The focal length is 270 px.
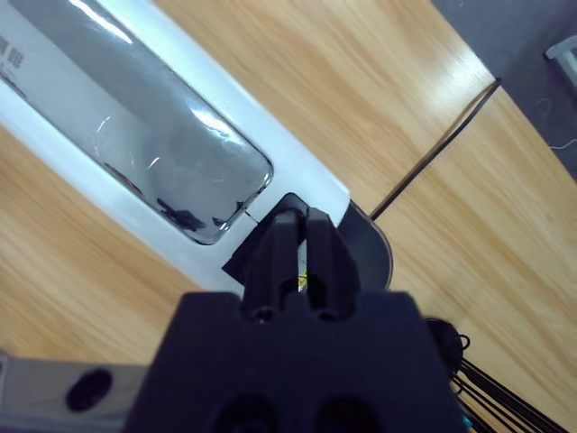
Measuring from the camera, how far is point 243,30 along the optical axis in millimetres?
320

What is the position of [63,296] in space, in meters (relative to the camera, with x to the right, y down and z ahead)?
(-0.274, 0.078, 0.311)

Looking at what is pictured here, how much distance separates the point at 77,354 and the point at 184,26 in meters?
0.41

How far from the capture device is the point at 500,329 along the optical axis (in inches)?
15.78

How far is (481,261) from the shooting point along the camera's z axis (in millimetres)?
387

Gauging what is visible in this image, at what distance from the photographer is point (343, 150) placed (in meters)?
0.35

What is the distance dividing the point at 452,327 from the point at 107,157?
43.5cm

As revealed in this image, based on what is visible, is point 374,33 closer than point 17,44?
No

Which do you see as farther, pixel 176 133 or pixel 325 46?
pixel 325 46

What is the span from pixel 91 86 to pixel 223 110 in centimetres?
5.4

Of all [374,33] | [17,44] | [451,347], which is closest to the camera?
[17,44]

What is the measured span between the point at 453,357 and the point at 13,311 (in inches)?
22.17

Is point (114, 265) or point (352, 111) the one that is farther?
point (352, 111)

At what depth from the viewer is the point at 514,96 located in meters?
1.19

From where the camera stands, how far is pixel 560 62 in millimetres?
1179

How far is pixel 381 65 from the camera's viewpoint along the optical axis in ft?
1.14

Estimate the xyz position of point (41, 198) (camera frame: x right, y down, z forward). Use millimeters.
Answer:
(-292, -35, 300)

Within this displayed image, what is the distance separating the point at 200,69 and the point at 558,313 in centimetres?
58.4

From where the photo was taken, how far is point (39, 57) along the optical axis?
4.16 inches

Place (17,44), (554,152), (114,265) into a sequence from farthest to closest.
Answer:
(554,152)
(114,265)
(17,44)

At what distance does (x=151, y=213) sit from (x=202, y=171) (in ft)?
0.10

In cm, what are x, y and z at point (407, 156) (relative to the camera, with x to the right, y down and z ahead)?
(15.0, -9.9, 35.9)

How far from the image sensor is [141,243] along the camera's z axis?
320 mm
